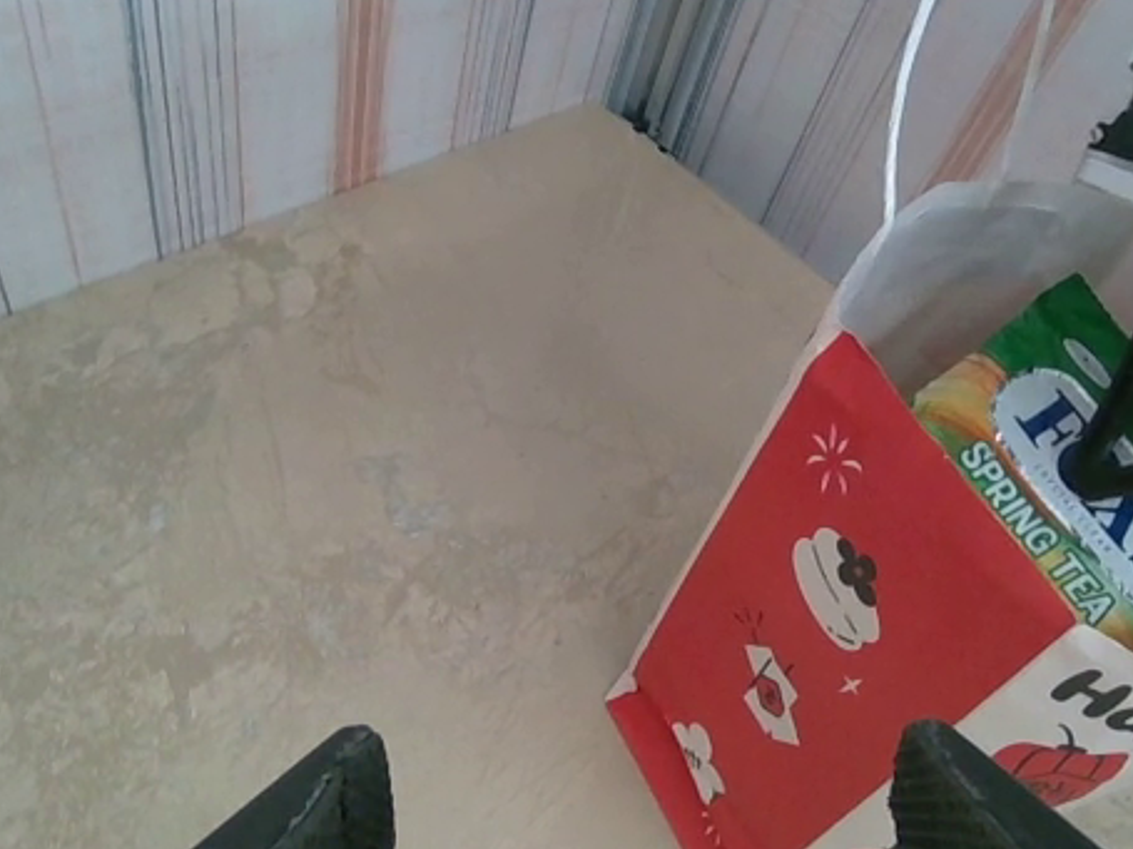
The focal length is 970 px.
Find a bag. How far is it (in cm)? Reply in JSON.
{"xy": [855, 601], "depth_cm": 30.7}
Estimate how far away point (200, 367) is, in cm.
53.1
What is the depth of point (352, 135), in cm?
62.7
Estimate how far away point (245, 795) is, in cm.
40.2
